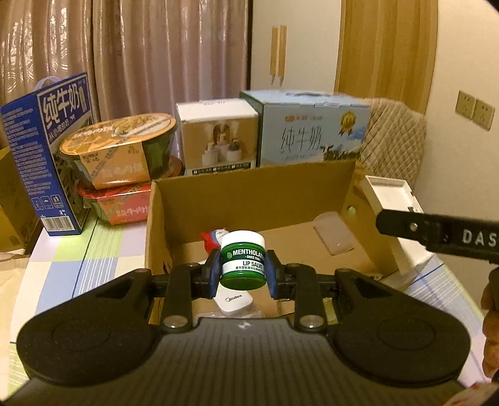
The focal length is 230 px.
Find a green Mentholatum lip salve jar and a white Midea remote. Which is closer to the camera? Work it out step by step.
Green Mentholatum lip salve jar: pixel (243, 261), depth ≈ 13.2 cm
White Midea remote: pixel (234, 302), depth ≈ 25.3 cm
Comparison: 13.2 < 25.3
Closer: green Mentholatum lip salve jar
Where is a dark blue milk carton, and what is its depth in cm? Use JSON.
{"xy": [47, 156], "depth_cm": 26.7}
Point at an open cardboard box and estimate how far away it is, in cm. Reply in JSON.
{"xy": [256, 190], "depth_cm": 34.6}
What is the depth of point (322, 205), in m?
0.407
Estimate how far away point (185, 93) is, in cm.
119.4
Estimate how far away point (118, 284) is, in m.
0.079
